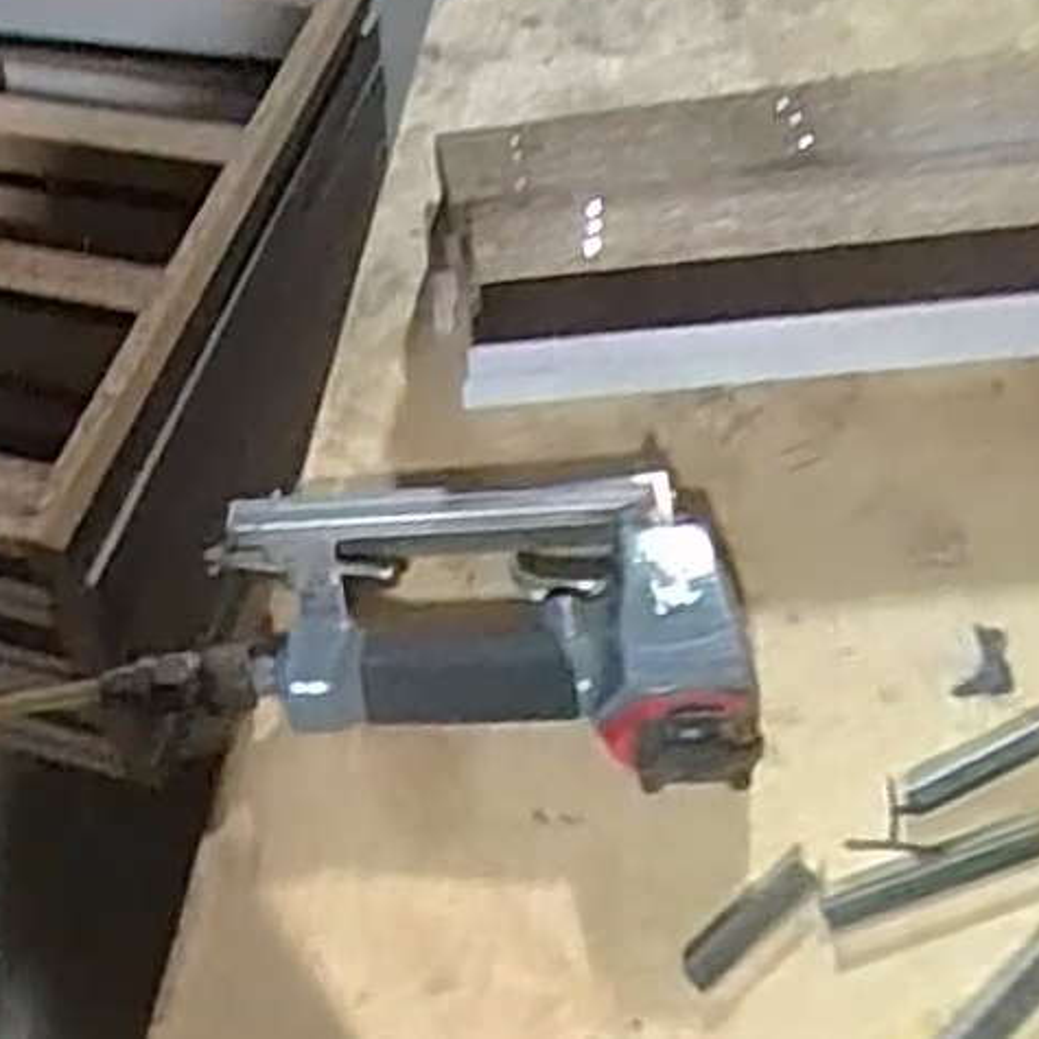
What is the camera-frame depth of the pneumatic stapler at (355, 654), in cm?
54.9
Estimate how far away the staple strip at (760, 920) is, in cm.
48.1
